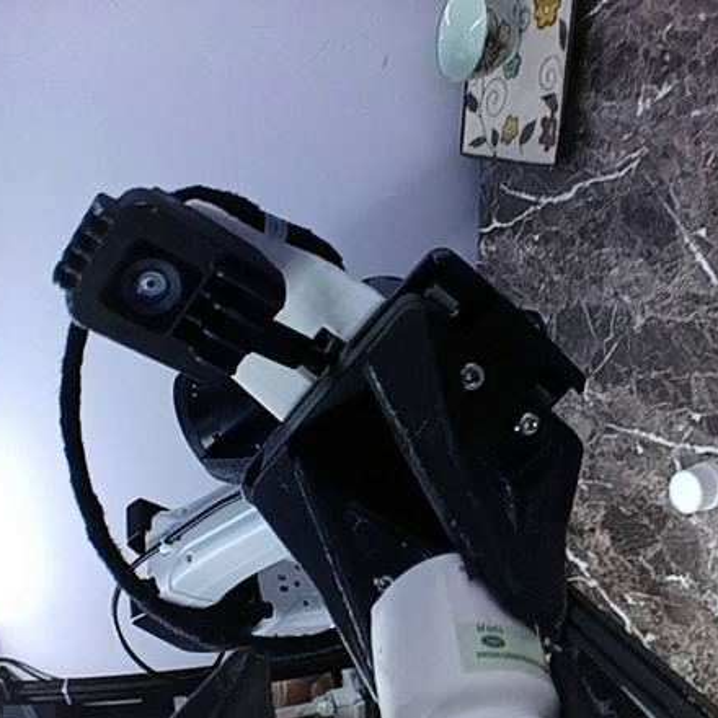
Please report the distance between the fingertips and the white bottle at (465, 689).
0.9 inches

